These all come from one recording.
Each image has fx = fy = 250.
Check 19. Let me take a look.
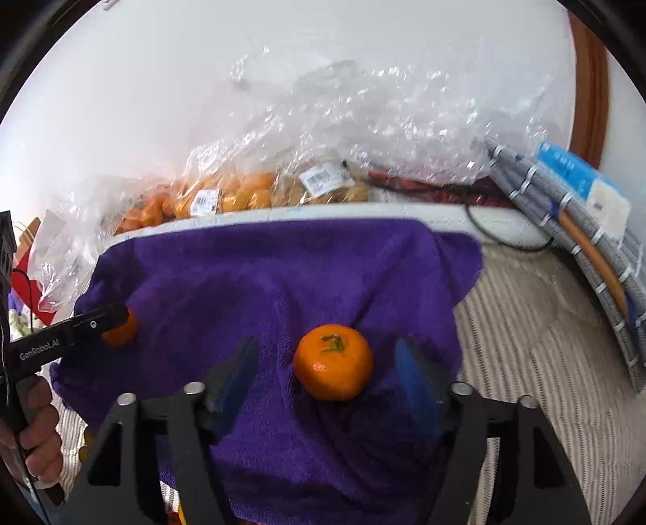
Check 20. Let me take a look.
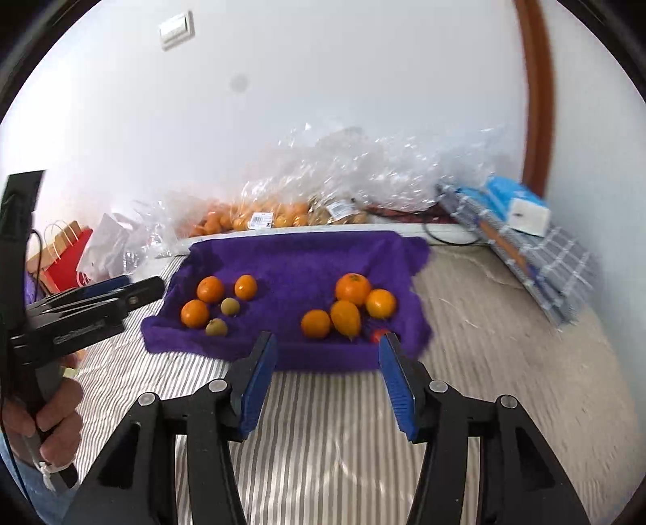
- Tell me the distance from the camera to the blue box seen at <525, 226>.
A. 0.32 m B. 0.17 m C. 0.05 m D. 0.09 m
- A. 0.32 m
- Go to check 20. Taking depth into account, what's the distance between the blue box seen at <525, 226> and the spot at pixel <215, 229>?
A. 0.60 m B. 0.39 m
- A. 0.60 m
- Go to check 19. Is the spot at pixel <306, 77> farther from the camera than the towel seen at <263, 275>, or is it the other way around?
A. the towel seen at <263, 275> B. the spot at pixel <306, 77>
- B. the spot at pixel <306, 77>
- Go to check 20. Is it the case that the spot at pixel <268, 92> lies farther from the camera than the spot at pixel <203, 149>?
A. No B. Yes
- A. No
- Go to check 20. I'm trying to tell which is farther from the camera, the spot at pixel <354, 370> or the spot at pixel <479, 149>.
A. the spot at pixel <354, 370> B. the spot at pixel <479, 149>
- B. the spot at pixel <479, 149>
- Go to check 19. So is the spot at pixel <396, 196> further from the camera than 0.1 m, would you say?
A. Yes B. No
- A. Yes
